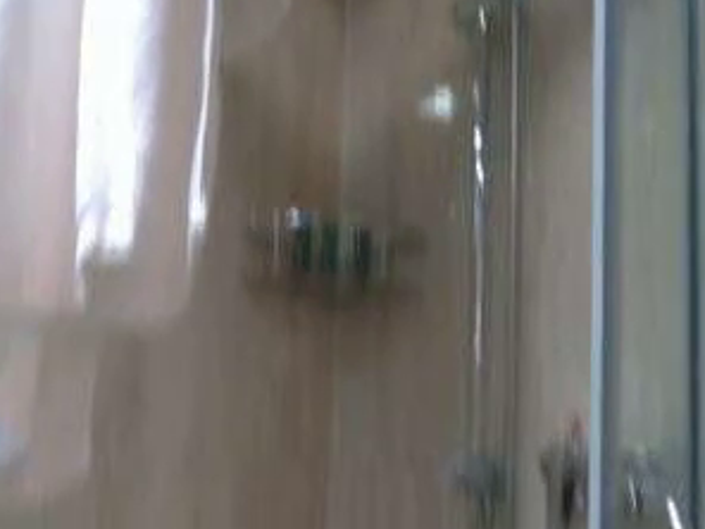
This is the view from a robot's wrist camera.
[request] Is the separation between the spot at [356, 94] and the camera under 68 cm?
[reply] no
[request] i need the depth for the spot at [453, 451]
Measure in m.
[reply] 1.160 m or so.
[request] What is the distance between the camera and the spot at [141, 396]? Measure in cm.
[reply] The camera is 115.6 cm from the spot at [141, 396].
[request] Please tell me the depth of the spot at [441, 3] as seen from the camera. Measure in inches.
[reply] It's about 51.3 in away.
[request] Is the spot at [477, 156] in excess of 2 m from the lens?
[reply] no
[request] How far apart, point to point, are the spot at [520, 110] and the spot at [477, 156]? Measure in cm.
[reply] approx 7.9 cm
